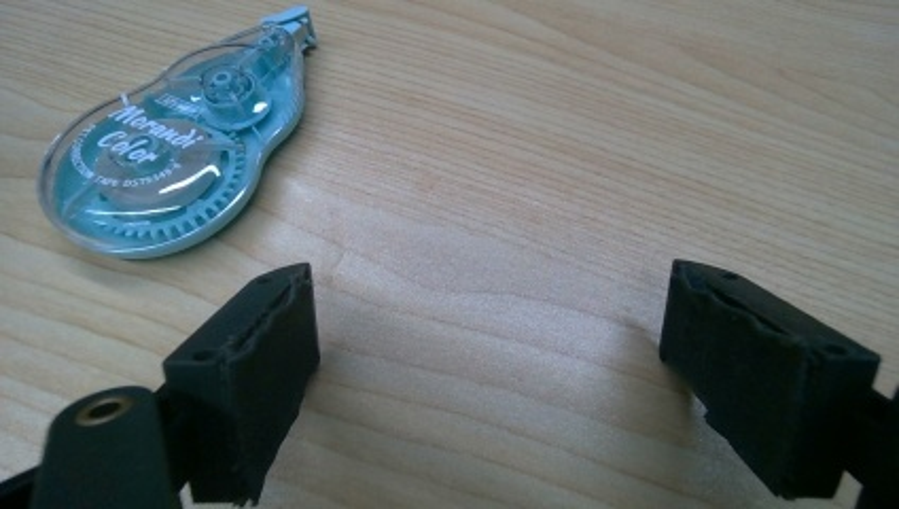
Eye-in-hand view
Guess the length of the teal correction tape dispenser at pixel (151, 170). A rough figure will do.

0.07 m

